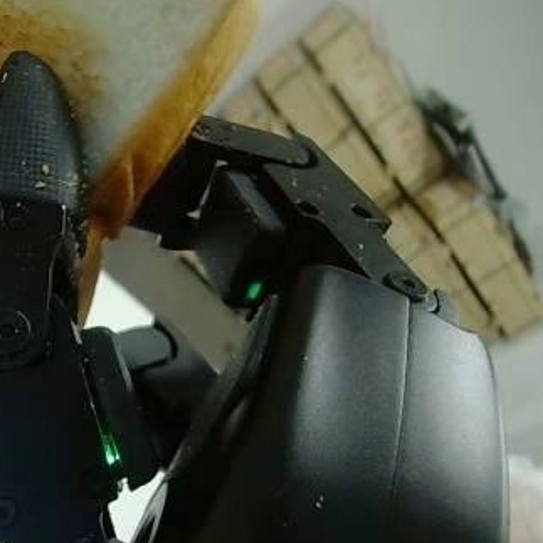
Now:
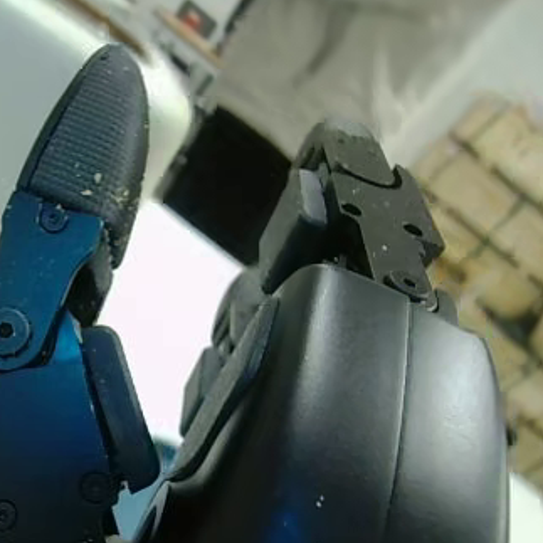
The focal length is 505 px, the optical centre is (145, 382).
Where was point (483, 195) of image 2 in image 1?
[320, 114]
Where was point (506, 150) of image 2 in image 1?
[347, 69]
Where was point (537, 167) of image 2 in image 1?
[370, 91]
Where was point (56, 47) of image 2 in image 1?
out of view
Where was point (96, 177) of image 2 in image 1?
moved
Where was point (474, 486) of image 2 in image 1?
on the gripper
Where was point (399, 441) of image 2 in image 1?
on the gripper
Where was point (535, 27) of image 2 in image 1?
out of view
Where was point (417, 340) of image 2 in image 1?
on the gripper
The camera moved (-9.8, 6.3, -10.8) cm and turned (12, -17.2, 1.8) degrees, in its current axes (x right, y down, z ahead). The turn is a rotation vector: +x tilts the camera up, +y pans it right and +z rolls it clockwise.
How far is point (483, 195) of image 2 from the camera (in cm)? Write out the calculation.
Same point in image 1: (320, 114)
Lens distortion: small
Corrected for the turn = (320, 114) rotated by (-12, 17.2, -1.8) degrees = (481, 200)
Shift in y = 200 − 195 = 5 px, too small to triangulate
Depth ≈ 278.7 cm
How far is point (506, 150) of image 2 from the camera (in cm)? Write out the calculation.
Same point in image 1: (347, 69)
Lens distortion: small
Corrected for the turn = (347, 69) rotated by (-12, 17.2, -1.8) degrees = (507, 152)
Shift in y = 152 − 150 = 2 px, too small to triangulate
Depth ≈ 270.3 cm
